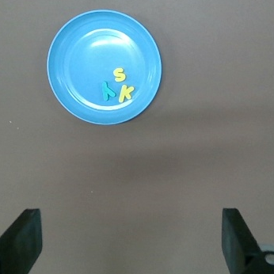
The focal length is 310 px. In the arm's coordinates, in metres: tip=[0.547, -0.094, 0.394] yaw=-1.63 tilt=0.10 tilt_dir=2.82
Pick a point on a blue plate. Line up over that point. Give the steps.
Blue plate: at (82, 64)
Where the gripper would land: (151, 94)
Offset right in the picture ≈ -0.122 m
Offset up in the picture ≈ 0.054 m
Picture right, in the arm's axes = (cos(yaw), sin(yaw)) = (cos(-1.63), sin(-1.63)) = (-0.059, -0.998)
Picture up, in the arm's axes = (-sin(yaw), cos(yaw)) = (0.998, -0.059)
Move = offset right × picture right + offset up × picture up = -0.122 × (-0.059, -0.998) + 0.054 × (0.998, -0.059) = (0.061, 0.119) m
Goal = tip + move = (0.547, -0.094) + (0.061, 0.119) = (0.608, 0.025) m
Distance to move = √(0.061² + 0.119²) = 0.134 m
Lined up to begin with (within 0.02 m)? 0.134 ≥ 0.02, so no
